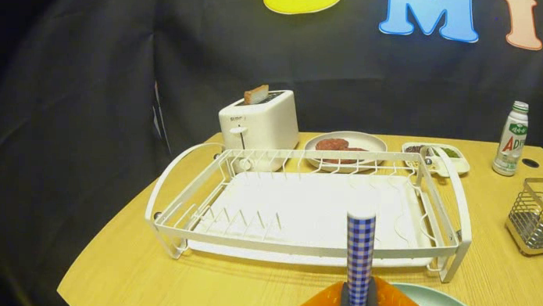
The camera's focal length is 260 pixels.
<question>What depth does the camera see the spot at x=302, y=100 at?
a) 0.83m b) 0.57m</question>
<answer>a</answer>
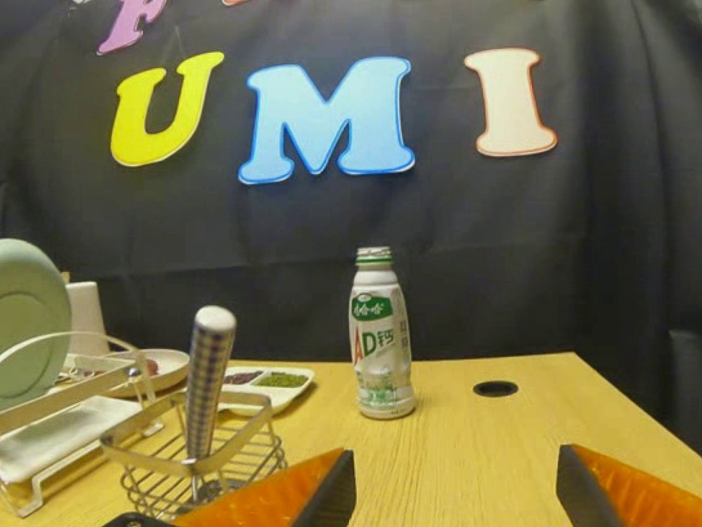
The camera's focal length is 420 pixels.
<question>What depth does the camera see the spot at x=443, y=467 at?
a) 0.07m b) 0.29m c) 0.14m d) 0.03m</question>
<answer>b</answer>
